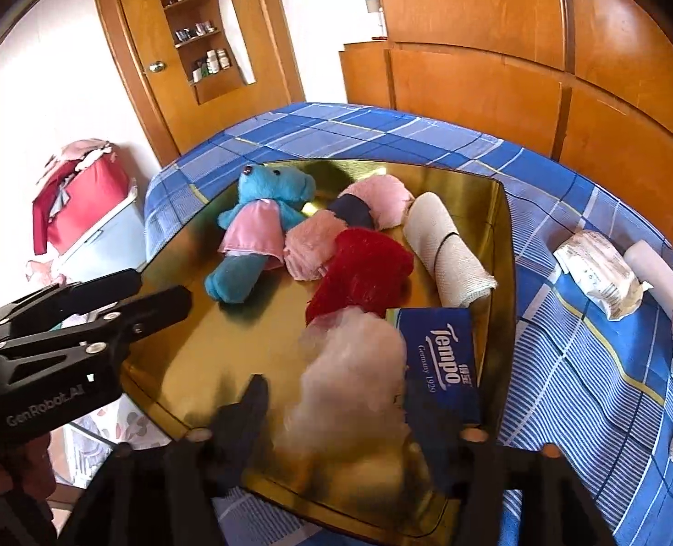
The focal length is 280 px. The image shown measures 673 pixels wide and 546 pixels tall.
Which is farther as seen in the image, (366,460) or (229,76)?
(229,76)

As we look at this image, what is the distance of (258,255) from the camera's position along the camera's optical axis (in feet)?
0.759

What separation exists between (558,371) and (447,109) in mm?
515

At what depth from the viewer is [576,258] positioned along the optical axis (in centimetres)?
17.7

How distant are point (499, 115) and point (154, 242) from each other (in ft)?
1.953

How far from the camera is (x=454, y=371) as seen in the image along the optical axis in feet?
0.432

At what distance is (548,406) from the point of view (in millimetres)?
122

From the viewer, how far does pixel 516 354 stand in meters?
0.149

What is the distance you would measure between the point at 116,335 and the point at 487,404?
0.567 feet

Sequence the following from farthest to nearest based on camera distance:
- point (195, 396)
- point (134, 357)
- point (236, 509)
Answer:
point (134, 357) > point (195, 396) > point (236, 509)

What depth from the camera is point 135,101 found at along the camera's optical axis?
3.340 ft

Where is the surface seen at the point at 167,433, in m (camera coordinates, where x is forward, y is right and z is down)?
(0.106, -0.086, 0.078)

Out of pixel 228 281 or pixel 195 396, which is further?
pixel 228 281

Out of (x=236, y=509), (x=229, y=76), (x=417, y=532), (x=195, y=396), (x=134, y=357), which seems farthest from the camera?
(x=229, y=76)

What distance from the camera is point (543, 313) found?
162 millimetres

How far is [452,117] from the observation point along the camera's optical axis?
466 millimetres

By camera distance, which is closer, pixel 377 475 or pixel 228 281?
pixel 377 475

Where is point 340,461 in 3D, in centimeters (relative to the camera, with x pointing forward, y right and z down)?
(13.2, 0.2, 10.5)

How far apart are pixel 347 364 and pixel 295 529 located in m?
0.106

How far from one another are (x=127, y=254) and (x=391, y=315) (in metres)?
1.434

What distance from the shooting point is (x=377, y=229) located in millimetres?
239

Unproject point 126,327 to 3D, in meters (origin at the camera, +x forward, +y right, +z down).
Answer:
(0.089, -0.085, 0.019)

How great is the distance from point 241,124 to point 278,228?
627 millimetres
